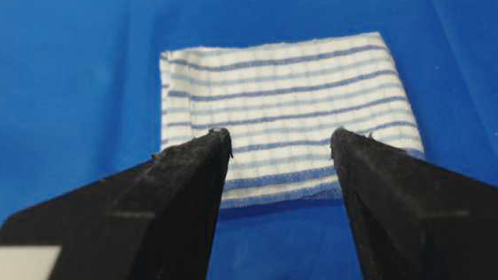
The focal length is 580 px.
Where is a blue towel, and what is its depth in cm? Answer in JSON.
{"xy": [286, 104], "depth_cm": 44.0}
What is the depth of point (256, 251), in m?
0.36
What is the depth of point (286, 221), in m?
0.38
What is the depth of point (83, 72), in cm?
46.1
